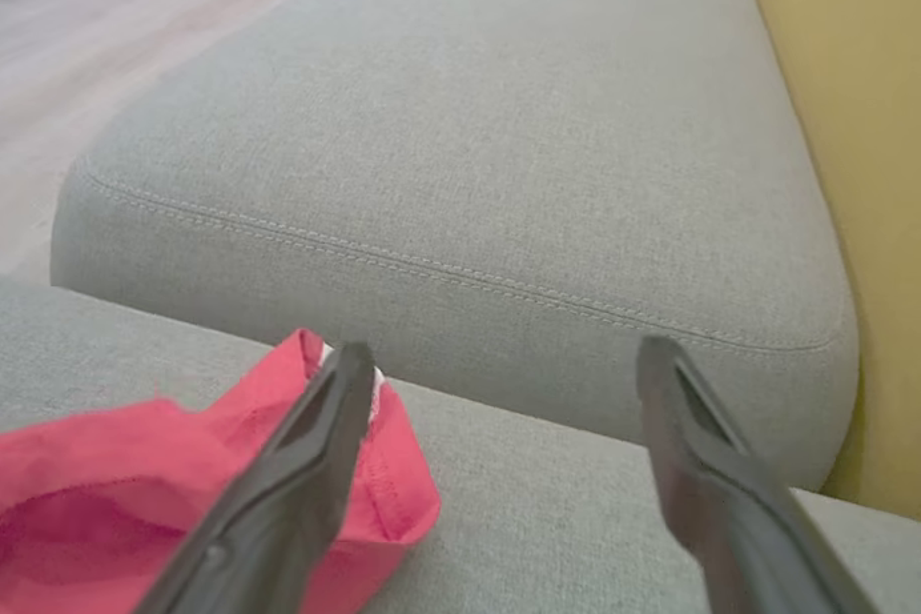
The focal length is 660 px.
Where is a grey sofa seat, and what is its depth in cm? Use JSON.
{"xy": [469, 172], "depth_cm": 42.9}
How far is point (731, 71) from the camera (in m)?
0.654
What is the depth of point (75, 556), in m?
0.156
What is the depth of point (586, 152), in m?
0.460
